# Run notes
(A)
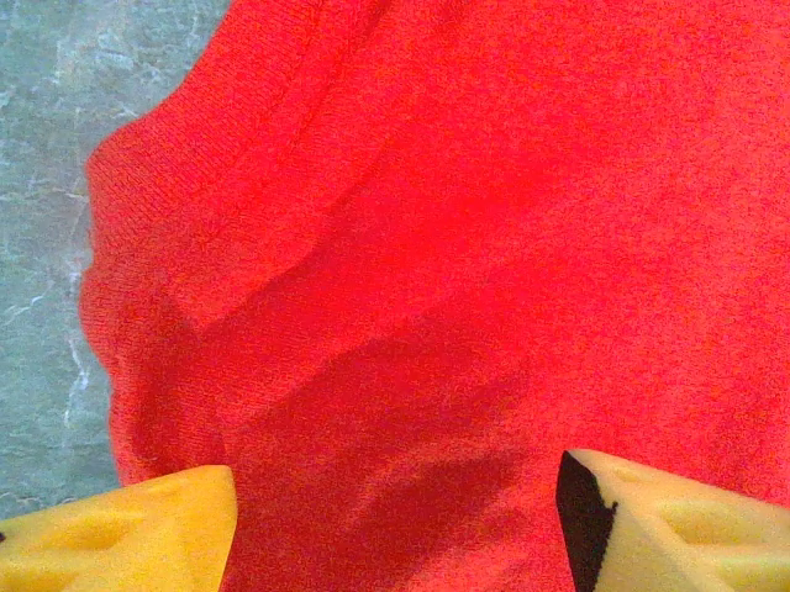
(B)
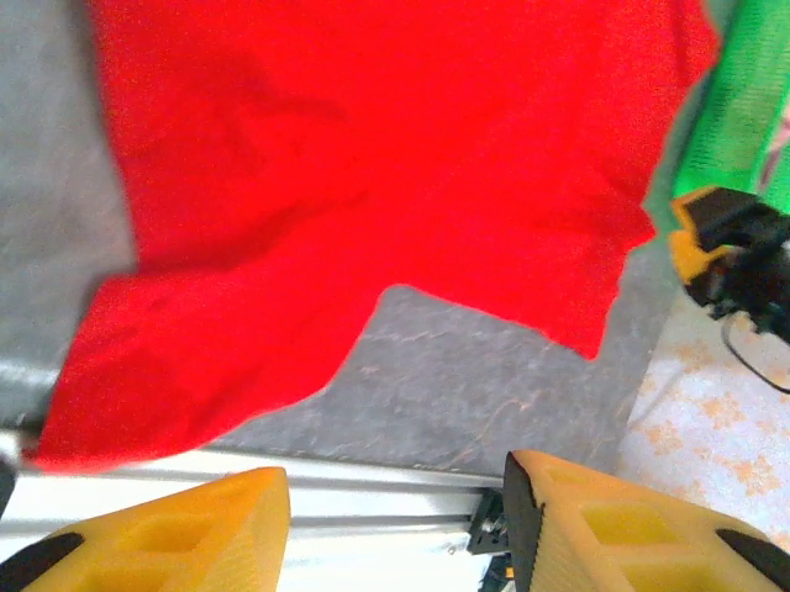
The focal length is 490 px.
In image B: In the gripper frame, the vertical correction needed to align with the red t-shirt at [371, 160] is 1.9 centimeters up.
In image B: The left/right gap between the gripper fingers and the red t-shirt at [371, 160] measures 1.6 centimeters to the left.
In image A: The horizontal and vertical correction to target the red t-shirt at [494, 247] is 2.2 centimeters to the right and 3.5 centimeters up.
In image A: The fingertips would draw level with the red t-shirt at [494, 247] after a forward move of 3.3 centimeters.
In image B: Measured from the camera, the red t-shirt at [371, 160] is 29.2 centimeters away.
